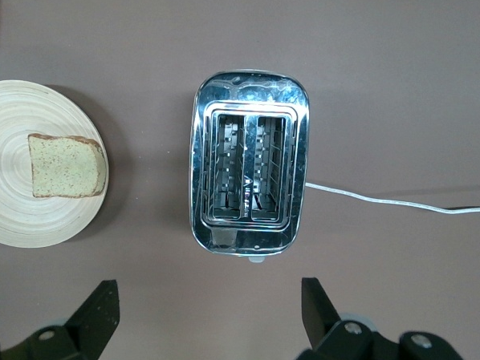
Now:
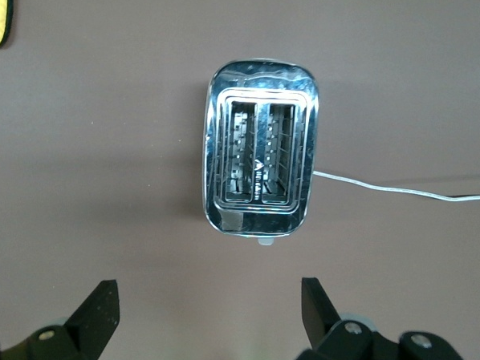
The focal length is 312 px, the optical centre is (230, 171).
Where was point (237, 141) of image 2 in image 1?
[226, 153]
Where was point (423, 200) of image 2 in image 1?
[420, 212]
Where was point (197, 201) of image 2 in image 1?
[185, 215]
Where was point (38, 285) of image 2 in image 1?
[21, 302]
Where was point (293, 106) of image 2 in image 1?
[283, 119]
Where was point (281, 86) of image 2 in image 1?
[270, 99]
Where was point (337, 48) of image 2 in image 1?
[330, 57]
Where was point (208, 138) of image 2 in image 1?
[194, 153]
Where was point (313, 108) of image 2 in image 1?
[304, 121]
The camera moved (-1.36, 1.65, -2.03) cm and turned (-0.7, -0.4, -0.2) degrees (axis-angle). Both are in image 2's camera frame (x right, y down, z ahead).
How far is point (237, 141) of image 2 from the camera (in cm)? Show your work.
Match in image 1: (226, 153)
Lens distortion: small
Corrected for the turn = (226, 153) rotated by (0.7, 0.4, 0.2) degrees = (228, 149)
Shift in x = 228 - 237 = -9 px, too small to triangulate
Depth by eye ~ 50.2 cm
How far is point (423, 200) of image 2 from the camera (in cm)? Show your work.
Match in image 1: (420, 212)
Lens distortion: small
Corrected for the turn = (420, 212) rotated by (0.7, 0.4, 0.2) degrees = (423, 209)
Shift in y = 209 - 200 = 9 px, too small to triangulate
Depth by eye ~ 62.5 cm
